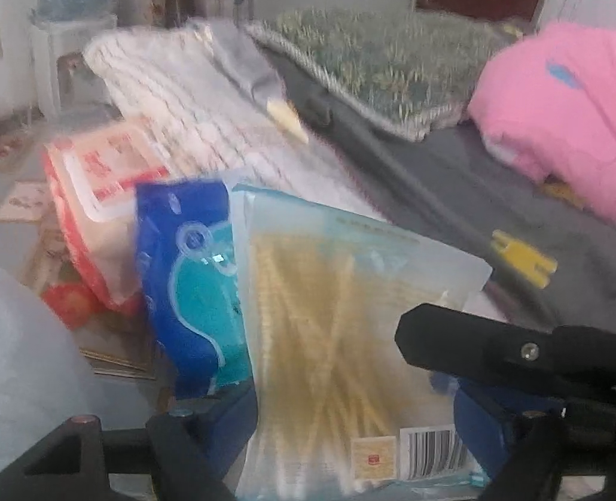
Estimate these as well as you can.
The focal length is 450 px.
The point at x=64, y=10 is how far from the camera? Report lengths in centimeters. 118.0 cm
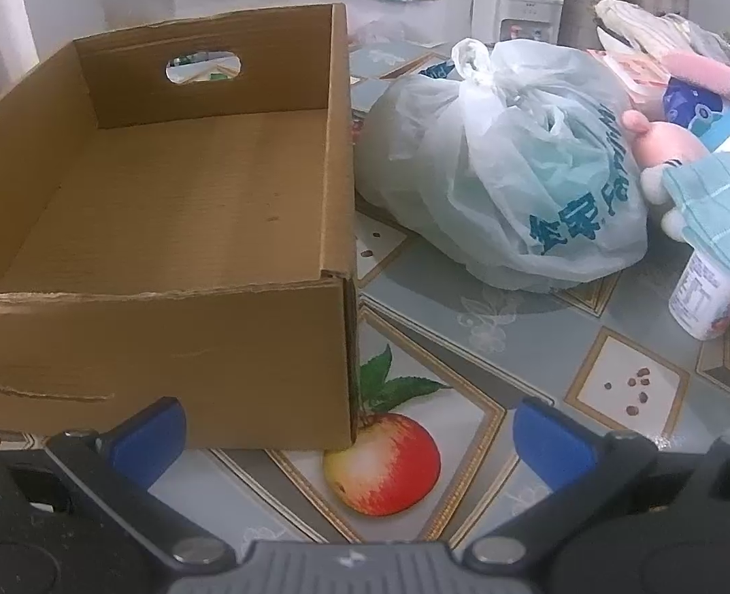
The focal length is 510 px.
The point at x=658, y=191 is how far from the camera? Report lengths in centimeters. 28.7 cm
